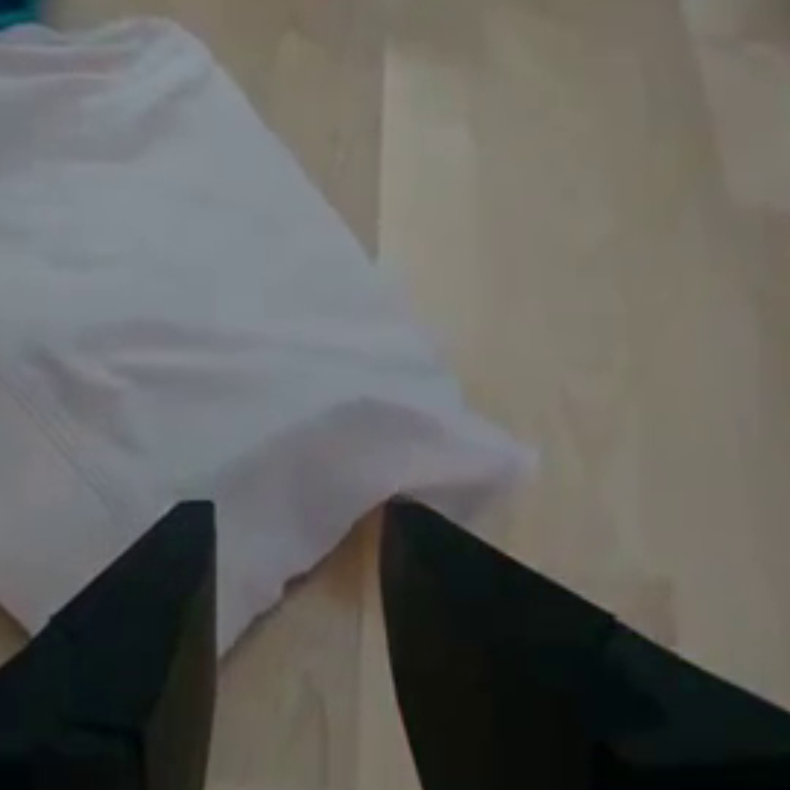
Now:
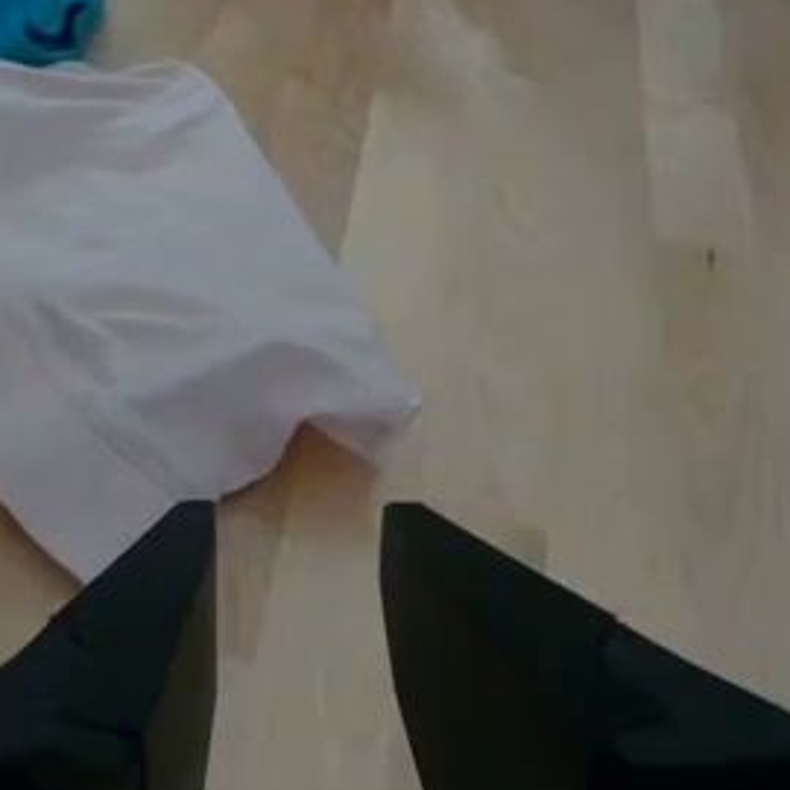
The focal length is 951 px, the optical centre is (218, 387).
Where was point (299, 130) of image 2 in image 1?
[305, 94]
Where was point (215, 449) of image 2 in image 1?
[278, 528]
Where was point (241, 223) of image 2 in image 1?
[255, 218]
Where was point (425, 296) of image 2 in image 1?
[484, 296]
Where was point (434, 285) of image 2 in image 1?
[491, 280]
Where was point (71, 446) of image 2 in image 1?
[92, 531]
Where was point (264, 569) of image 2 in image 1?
[349, 670]
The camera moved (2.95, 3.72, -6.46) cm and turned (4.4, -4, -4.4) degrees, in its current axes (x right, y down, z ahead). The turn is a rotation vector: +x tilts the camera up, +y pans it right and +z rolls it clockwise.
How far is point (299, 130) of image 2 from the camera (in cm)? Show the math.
In image 1: (305, 94)
Lens distortion: small
Without the rotation = (305, 94) rotated by (-4.4, 4, 4.4) degrees = (389, 180)
Shift in x = 389 - 299 = 90 px
Pixels from centre = 389 - 218 = 171 px
Depth = (focal length * move right - pixels from centre * move ahead) / shift = (951 * 2.95 - 171 * (-6.46)) / 90 = (2805.45 - (-1104.66)) / 90 = 3910.11 / 90 = 43.4 cm
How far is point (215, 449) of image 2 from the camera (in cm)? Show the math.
In image 1: (278, 528)
Lens distortion: small
Without the rotation = (278, 528) rotated by (-4.4, 4, 4.4) degrees = (332, 612)
Shift in y = 612 - 449 = 163 px
Pixels from centre = 612 - 387 = 225 px
Depth = (focal length * move down - pixels from centre * move ahead) / shift = (951 * 3.72 - 225 * (-6.46)) / 163 = (3537.72 - (-1453.5)) / 163 = 4991.22 / 163 = 30.6 cm
